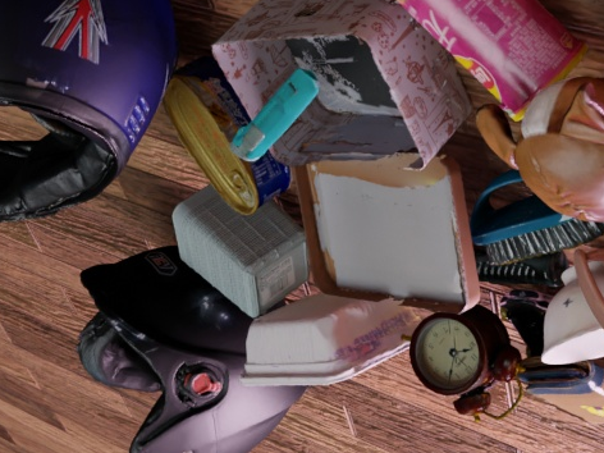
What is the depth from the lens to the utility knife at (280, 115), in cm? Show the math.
Edges: (314, 75), (237, 157)
True span parallel to the image plane: about 8.8 cm
Span in the image = sqrt((314 - 237)^2 + (157 - 75)^2) = 112 px
Focal length: about 1170 px
Distance = focal length * true span / span in the image = 1170 * 8.8 / 112 = 91.9 cm
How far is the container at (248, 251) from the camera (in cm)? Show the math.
Edges: (185, 199), (295, 290)
True span parallel to the image plane: about 14.2 cm
Span in the image = sqrt((295 - 185)^2 + (290 - 199)^2) = 143 px
Distance = focal length * true span / span in the image = 1170 * 14.2 / 143 = 116.2 cm
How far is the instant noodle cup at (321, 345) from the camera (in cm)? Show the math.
Edges: (245, 342), (408, 342)
True span parallel to the image plane: about 15.5 cm
Span in the image = 408 - 245 = 163 px
Distance = focal length * true span / span in the image = 1170 * 15.5 / 163 = 111.3 cm
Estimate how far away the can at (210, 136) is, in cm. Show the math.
Edges: (176, 69), (265, 202)
True span parallel to the image plane: about 14.7 cm
Span in the image = sqrt((265 - 176)^2 + (202 - 69)^2) = 160 px
Distance = focal length * true span / span in the image = 1170 * 14.7 / 160 = 107.5 cm
